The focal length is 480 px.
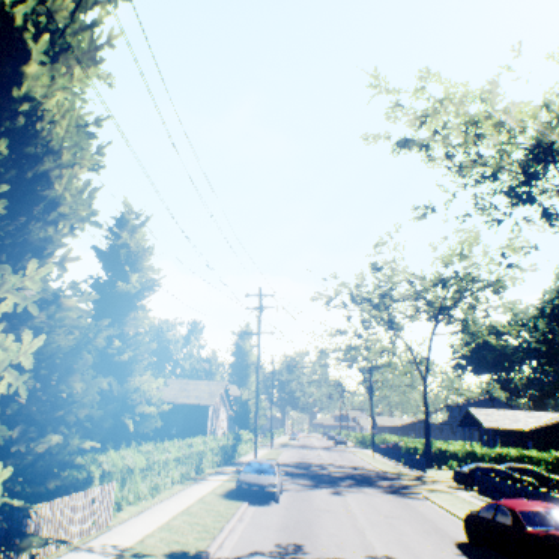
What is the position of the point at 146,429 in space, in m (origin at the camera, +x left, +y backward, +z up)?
(9.83, -33.63, -10.88)

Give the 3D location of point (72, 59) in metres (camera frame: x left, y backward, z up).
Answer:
(4.73, -10.33, 4.99)

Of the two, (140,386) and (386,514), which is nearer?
(386,514)

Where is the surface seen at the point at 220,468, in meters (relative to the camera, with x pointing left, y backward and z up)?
(4.57, -34.55, -13.75)

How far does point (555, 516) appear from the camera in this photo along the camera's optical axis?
563 inches

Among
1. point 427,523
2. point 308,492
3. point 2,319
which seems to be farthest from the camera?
point 308,492

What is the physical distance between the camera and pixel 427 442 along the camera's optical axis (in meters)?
50.5

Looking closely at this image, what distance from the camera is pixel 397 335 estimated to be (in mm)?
54485

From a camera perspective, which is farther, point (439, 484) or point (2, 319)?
point (439, 484)

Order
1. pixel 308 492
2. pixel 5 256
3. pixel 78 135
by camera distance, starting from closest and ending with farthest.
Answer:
pixel 5 256 → pixel 78 135 → pixel 308 492

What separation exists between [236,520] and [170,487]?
24.9ft

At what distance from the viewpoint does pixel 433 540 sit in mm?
16965

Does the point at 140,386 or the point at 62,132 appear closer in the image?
the point at 62,132

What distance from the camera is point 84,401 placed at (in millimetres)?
8631

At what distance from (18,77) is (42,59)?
1.99 ft

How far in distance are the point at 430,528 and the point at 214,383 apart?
26432mm

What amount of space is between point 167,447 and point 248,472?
13.1ft

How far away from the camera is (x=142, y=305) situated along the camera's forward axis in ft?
129

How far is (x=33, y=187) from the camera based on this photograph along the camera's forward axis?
28.7ft

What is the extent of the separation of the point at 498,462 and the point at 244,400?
2582 centimetres

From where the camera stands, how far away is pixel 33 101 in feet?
26.9

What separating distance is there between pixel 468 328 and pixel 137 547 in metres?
45.1

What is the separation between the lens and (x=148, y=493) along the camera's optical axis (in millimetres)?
18438
